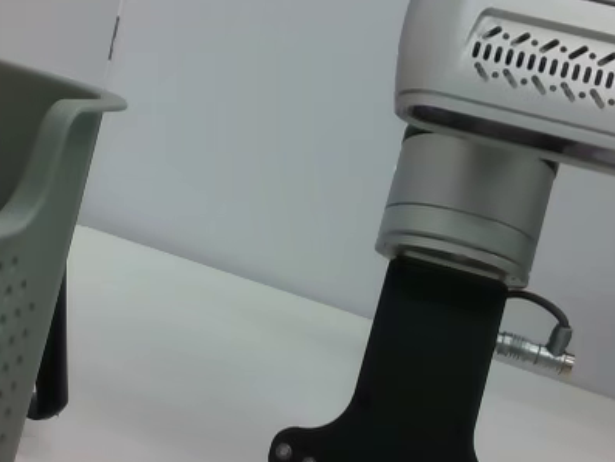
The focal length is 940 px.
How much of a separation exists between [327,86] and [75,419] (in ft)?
1.469

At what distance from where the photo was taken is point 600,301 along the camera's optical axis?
858 millimetres

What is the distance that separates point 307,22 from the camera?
860 millimetres

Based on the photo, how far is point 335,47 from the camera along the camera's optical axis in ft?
2.822

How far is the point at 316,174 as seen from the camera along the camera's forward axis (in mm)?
885

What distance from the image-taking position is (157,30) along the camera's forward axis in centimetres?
89.0

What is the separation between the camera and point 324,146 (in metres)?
0.879

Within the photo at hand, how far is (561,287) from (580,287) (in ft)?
0.051

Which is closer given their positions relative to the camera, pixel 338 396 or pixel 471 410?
pixel 471 410

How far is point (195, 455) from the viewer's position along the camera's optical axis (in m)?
0.517

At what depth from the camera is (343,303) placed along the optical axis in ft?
2.960

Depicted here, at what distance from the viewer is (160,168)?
0.916m

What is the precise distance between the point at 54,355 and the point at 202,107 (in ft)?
1.577

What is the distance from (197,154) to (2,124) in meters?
0.540

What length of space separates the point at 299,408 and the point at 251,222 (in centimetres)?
31.4

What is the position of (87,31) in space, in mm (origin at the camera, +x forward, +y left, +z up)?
(842, 198, 180)

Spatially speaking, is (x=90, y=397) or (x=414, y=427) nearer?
(x=414, y=427)

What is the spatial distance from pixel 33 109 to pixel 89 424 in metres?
0.221

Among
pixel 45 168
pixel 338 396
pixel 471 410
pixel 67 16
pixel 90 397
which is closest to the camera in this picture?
pixel 45 168

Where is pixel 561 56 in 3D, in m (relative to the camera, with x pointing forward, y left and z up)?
(0.292, -0.076, 0.052)

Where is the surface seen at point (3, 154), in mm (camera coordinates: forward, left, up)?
(368, 120, 31)

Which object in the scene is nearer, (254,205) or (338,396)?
(338,396)

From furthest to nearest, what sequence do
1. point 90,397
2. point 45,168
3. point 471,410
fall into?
point 90,397 > point 471,410 > point 45,168
